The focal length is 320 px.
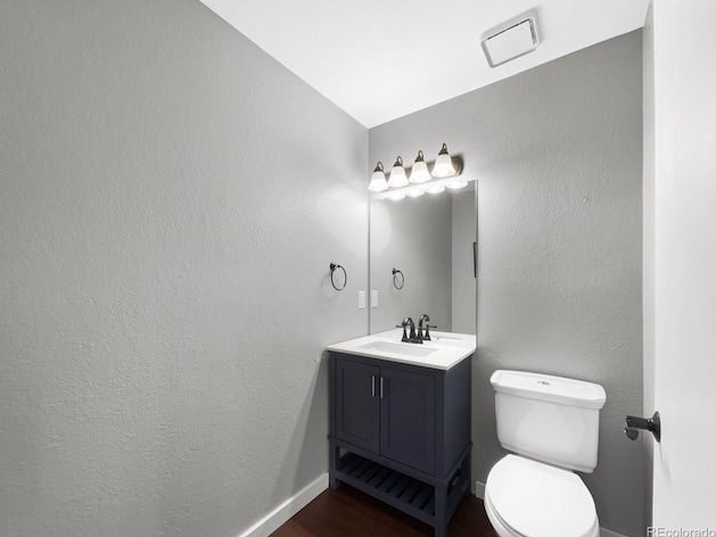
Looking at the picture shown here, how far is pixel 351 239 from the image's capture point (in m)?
2.22

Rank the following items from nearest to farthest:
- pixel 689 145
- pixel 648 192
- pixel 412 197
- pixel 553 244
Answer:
pixel 689 145, pixel 648 192, pixel 553 244, pixel 412 197

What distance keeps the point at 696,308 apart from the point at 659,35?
2.13 feet

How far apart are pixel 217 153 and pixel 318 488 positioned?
75.9 inches

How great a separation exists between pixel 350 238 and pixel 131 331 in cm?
138

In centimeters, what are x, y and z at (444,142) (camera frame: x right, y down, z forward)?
(57, -82, 208)

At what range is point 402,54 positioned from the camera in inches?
66.0

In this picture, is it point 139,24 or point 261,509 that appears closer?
point 139,24

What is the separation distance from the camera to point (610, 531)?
154cm

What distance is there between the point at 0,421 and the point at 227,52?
63.1 inches

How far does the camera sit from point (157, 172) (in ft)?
4.04

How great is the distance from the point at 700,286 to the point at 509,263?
143 cm

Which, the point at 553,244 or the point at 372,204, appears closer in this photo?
the point at 553,244

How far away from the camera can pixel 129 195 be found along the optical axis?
1.15m

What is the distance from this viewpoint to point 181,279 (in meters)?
1.30

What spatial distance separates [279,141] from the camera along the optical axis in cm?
172

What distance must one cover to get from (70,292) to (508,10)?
2.05 meters

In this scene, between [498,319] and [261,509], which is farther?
[498,319]

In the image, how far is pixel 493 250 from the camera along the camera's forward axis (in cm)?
188

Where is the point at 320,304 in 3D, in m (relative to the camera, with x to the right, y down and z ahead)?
(-0.23, 0.22, 1.96)

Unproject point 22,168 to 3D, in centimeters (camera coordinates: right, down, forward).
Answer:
(-99, -29, 93)

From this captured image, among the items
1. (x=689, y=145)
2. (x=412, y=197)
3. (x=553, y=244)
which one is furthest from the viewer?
(x=412, y=197)

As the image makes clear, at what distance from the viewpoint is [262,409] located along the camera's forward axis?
1.59m
